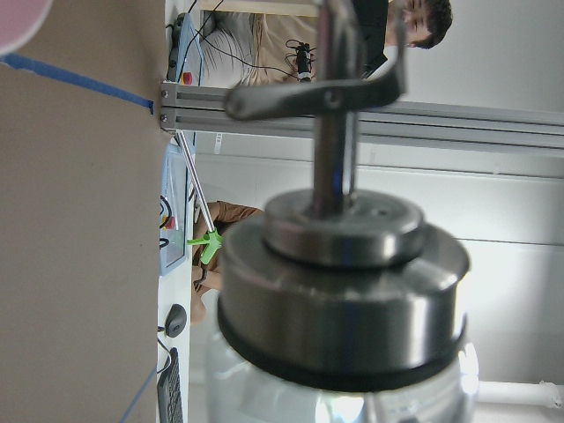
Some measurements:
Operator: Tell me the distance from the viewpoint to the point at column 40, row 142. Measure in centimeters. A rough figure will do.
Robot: about 31 centimeters
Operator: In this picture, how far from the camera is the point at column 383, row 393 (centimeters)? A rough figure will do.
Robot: about 18 centimeters
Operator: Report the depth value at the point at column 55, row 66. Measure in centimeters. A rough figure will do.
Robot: about 32 centimeters
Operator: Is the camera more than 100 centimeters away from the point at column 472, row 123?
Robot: no
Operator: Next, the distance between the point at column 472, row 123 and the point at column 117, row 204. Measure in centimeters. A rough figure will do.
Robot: about 47 centimeters
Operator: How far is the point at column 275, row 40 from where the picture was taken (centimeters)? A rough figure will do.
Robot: about 157 centimeters
